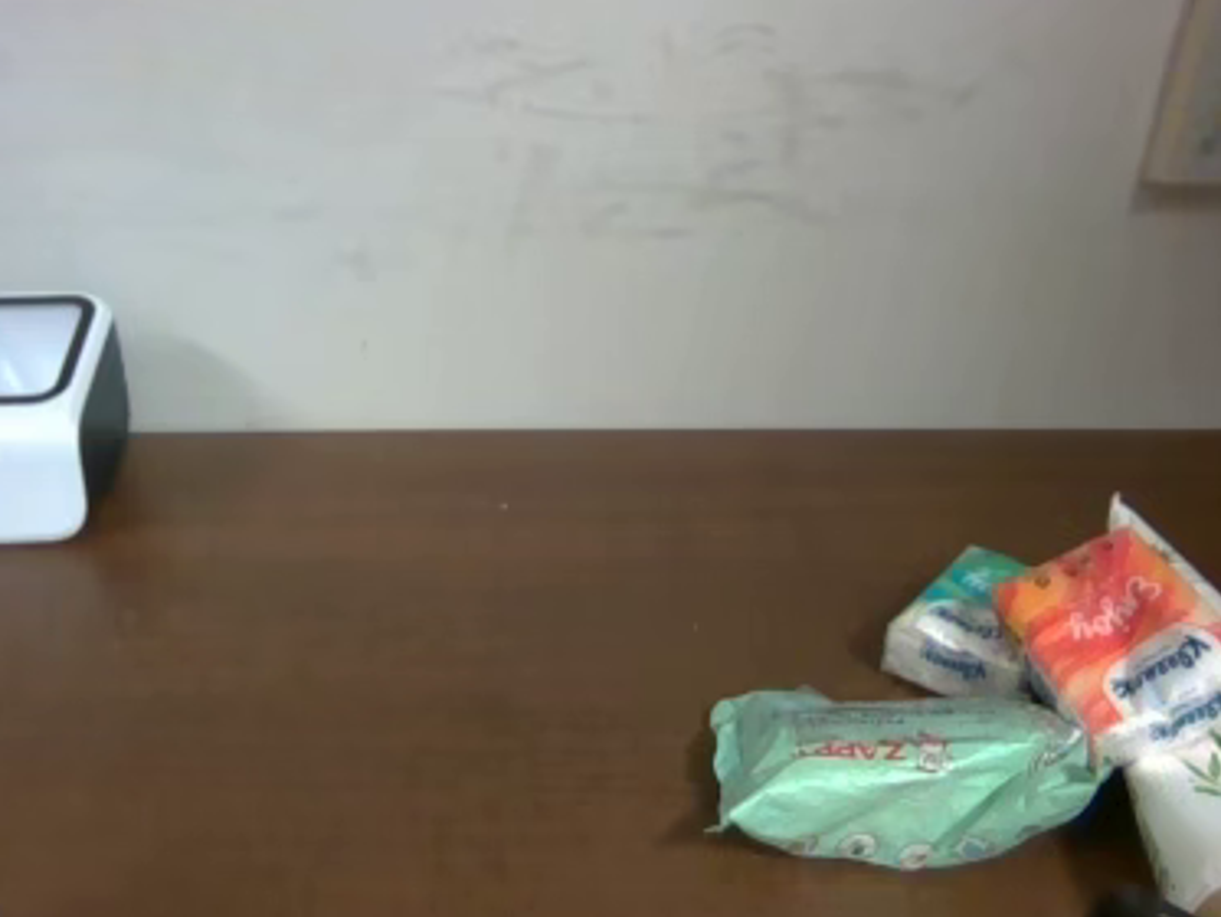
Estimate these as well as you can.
<question>If you swept your gaze across the photo from one side edge to the other, which edge, right or left, should you start from to reach the mint-green packet near 908,784 as early as possible?
Options: right | left</question>
<answer>right</answer>
<question>Gust hitting the mint-green packet near 908,784 on its centre-facing side: would it move left or right in the photo?
Options: left | right</question>
<answer>right</answer>
